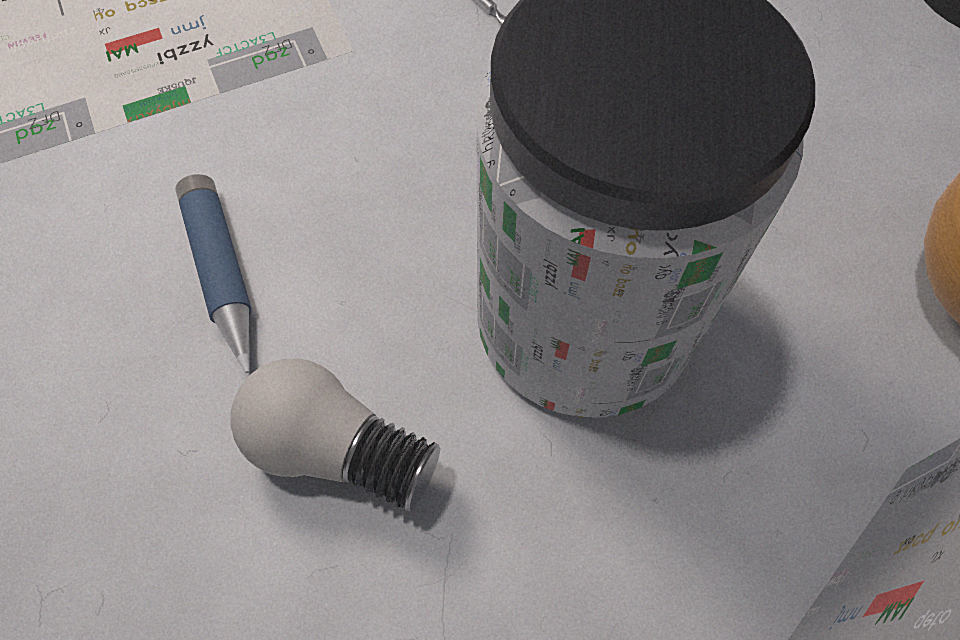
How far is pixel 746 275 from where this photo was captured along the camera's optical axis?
0.339 meters

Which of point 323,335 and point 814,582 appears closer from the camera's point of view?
point 814,582

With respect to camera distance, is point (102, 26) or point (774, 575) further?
point (102, 26)

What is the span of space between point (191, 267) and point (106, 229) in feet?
0.144

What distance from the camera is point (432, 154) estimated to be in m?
0.366

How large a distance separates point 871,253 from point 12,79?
40.1cm

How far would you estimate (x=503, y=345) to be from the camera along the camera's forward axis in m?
0.286

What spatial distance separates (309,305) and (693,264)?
178 mm

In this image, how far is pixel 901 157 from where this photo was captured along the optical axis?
1.199 feet

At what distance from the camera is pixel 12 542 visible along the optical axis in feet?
0.952

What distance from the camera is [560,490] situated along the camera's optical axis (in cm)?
29.9

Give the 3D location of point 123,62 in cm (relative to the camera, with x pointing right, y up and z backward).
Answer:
(-17.2, 12.4, -39.0)

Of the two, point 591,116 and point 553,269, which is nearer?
point 591,116

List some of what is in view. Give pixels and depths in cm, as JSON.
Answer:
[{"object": "bulb", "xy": [326, 433], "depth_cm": 27.1}, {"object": "marker", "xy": [216, 262], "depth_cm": 32.2}]

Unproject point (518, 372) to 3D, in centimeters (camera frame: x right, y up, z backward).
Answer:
(1.4, -1.9, -29.3)

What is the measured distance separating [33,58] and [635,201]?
13.39 inches

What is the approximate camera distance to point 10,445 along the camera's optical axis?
0.306 metres

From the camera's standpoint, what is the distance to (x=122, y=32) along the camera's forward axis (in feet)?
1.306
